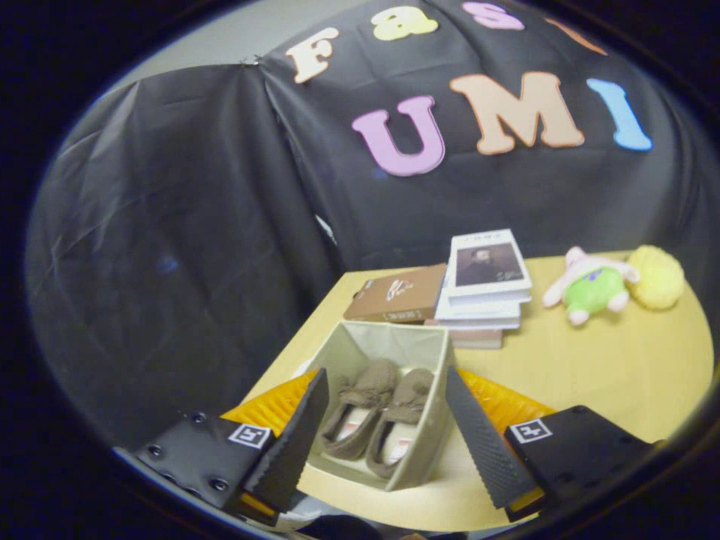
distance from camera to the plush toy near [590, 286] (mm)? Roughly 309mm.
distance from camera to the brown book near [395, 294] (mm)? Roughly 608mm.
distance from camera to the spot at pixel [363, 182] (mm)? Roughly 919mm.
